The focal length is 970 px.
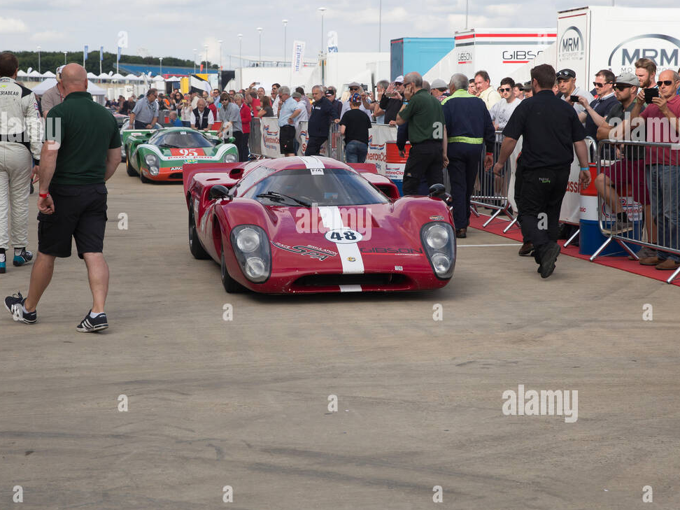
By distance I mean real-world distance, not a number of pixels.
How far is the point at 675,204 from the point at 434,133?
3233 millimetres

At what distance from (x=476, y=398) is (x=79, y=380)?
2.28 m

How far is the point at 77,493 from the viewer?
3832 mm

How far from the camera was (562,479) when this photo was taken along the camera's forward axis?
404 cm

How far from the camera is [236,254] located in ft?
25.8

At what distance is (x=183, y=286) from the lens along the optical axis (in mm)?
8772

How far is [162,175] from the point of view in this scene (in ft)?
65.6

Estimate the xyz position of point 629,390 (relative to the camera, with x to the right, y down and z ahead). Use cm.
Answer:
(162, 76, 546)

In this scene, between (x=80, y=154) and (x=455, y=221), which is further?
(x=455, y=221)

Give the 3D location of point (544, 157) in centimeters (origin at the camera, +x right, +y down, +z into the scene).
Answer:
(194, -92, 919)

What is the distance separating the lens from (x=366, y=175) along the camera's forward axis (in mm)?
9869

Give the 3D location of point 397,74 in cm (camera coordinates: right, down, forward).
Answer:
(227, -720, 3870)

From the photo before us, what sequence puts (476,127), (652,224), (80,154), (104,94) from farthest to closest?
(104,94)
(476,127)
(652,224)
(80,154)

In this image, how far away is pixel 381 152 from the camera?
55.3ft

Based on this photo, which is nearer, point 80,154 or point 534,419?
point 534,419

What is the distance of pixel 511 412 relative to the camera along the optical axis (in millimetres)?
5026

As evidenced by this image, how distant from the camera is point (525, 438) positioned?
15.1ft

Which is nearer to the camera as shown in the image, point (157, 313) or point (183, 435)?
point (183, 435)

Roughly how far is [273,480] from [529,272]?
608 centimetres

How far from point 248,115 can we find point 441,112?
14.4 m

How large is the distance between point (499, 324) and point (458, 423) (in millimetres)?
2509

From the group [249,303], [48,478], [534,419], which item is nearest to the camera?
[48,478]

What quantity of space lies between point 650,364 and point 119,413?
10.7 ft
